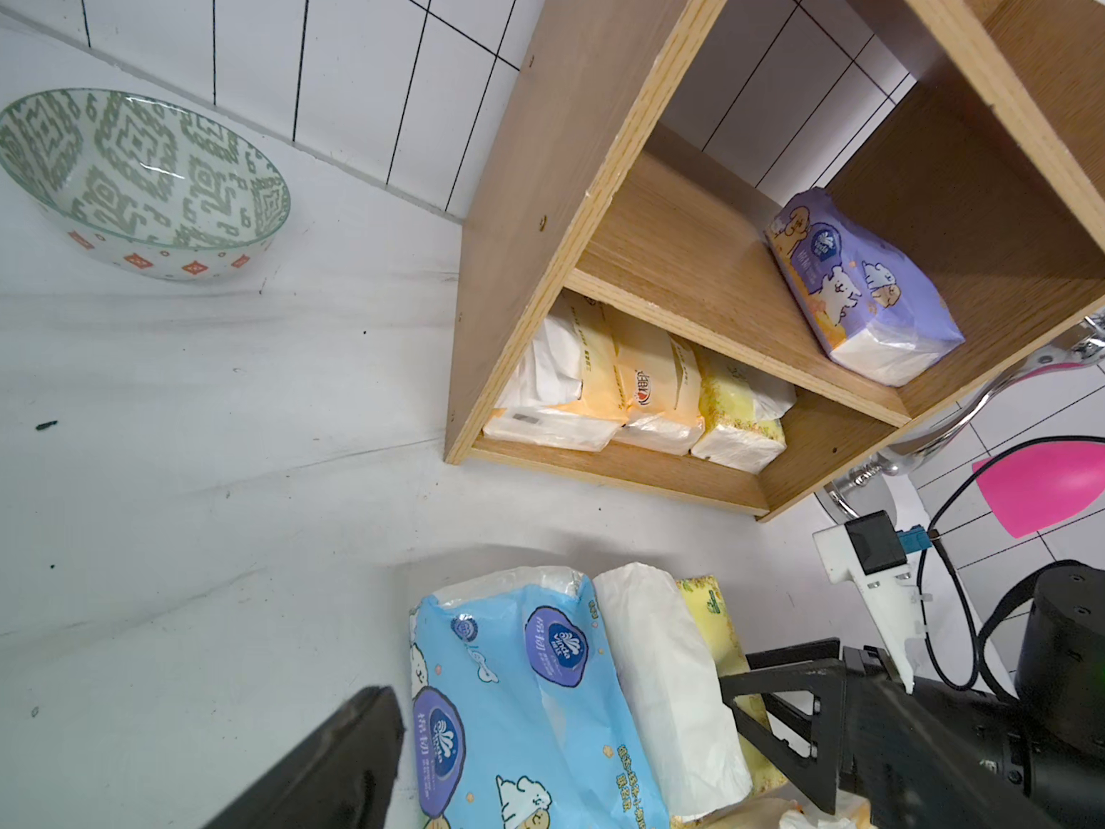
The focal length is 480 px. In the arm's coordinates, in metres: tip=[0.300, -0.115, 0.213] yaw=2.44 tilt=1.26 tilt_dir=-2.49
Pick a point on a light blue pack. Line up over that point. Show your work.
Light blue pack: pixel (534, 774)
Spot straight below the gripper: (375, 805)
Error right in the picture ≈ 0.049 m
Error up in the picture ≈ 0.007 m
Picture right, in the arm's axes = (cos(yaw), sin(yaw)) = (cos(2.44), sin(2.44)) = (-0.764, 0.645)
Picture up, in the arm's axes = (-sin(yaw), cos(yaw)) = (-0.645, -0.764)
Move = error right × picture right + error up × picture up = 0.049 × (-0.764, 0.645) + 0.007 × (-0.645, -0.764) = (-0.042, 0.026) m
New position = tip + move = (0.300, -0.115) + (-0.042, 0.026) = (0.258, -0.089) m
Length of the move = √((-0.042)² + 0.026²) = 0.049 m
Lined up before the move (within 0.02 m)? 0.049 ≥ 0.02, so no
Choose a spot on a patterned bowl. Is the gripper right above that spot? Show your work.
Patterned bowl: pixel (168, 197)
Spot straight below the gripper: (375, 805)
Error right in the picture ≈ -0.217 m
Error up in the picture ≈ 0.280 m
Picture right, in the arm's axes = (cos(yaw), sin(yaw)) = (cos(2.44), sin(2.44)) = (-0.764, 0.645)
Picture up, in the arm's axes = (-sin(yaw), cos(yaw)) = (-0.645, -0.764)
Move = error right × picture right + error up × picture up = -0.217 × (-0.764, 0.645) + 0.280 × (-0.645, -0.764) = (-0.015, -0.354) m
New position = tip + move = (0.300, -0.115) + (-0.015, -0.354) = (0.285, -0.469) m
Length of the move = √((-0.015)² + (-0.354)²) = 0.354 m
Lined up (within 0.02 m)? 0.354 ≥ 0.02, so no
